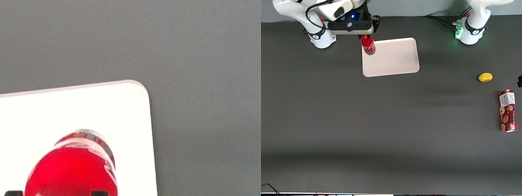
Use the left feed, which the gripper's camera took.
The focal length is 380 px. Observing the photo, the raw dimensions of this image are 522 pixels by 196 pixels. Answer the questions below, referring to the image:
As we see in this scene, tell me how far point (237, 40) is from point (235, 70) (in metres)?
0.05

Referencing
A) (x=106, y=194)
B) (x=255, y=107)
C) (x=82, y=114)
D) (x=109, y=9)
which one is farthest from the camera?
(x=255, y=107)

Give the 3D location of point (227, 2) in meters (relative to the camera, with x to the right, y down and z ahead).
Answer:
(0.160, -0.161, 0.652)

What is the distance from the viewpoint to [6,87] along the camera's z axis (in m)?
0.63

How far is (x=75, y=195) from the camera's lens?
15.4 centimetres

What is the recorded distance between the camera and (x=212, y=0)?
0.65 metres

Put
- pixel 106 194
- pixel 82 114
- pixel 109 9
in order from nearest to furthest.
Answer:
1. pixel 106 194
2. pixel 109 9
3. pixel 82 114

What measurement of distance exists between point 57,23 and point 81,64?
82 mm

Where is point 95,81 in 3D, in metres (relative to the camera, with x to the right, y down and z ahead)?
(-0.062, -0.029, 0.656)

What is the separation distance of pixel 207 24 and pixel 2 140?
414mm

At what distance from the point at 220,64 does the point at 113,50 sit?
0.624 feet

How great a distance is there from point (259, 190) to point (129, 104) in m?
0.31

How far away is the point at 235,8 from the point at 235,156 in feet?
0.90

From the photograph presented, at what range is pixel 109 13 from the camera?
2.054 ft

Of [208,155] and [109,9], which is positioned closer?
[109,9]

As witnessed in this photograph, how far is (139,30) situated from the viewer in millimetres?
643

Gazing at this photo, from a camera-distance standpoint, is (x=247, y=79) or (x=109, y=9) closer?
(x=109, y=9)

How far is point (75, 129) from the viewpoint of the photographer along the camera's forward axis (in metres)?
0.67

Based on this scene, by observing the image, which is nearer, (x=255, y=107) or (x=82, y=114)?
(x=82, y=114)

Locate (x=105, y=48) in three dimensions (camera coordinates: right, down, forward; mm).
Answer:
(-44, -85, 642)

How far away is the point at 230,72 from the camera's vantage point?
0.69m

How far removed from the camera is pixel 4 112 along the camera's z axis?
0.65 metres

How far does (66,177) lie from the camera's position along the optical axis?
0.542ft
